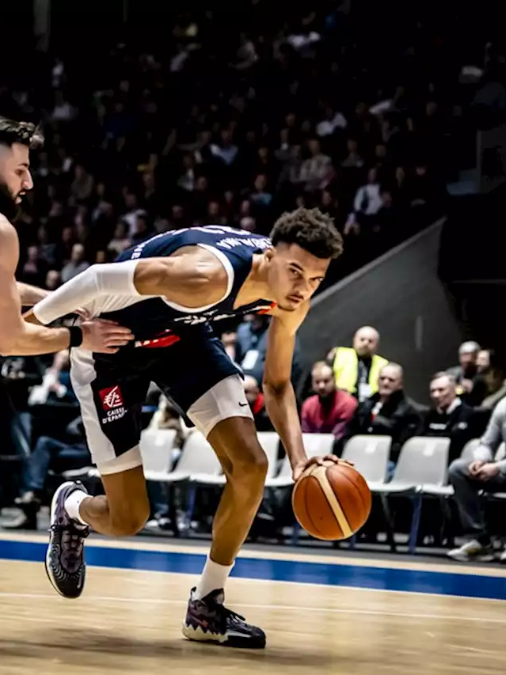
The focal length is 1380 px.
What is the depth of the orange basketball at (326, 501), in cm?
462.1
